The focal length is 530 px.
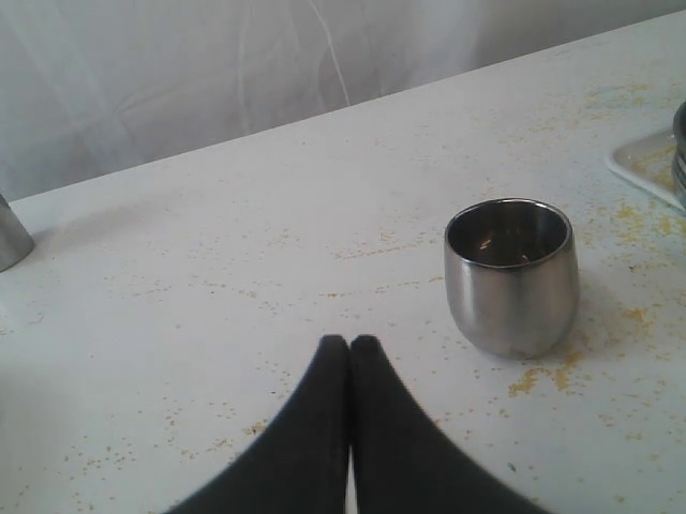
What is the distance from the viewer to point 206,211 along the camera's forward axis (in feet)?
1.835

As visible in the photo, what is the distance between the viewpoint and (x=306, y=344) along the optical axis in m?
0.362

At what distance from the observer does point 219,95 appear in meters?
0.775

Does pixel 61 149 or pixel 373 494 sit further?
pixel 61 149

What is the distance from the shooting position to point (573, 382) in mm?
291

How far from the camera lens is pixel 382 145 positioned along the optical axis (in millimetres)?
596

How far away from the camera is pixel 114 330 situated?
427mm

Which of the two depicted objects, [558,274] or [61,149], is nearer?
[558,274]

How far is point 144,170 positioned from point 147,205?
114 mm

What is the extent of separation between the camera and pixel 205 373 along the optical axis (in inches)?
14.29

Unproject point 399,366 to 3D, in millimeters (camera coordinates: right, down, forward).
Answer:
(36, 82, 327)

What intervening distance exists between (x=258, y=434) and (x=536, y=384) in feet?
0.531

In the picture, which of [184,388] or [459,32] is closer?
[184,388]

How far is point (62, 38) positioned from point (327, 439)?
0.795 m

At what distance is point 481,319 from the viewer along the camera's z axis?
296 millimetres

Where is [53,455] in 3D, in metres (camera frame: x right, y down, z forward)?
(-0.184, 0.141, 0.339)

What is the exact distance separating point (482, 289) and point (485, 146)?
285 millimetres
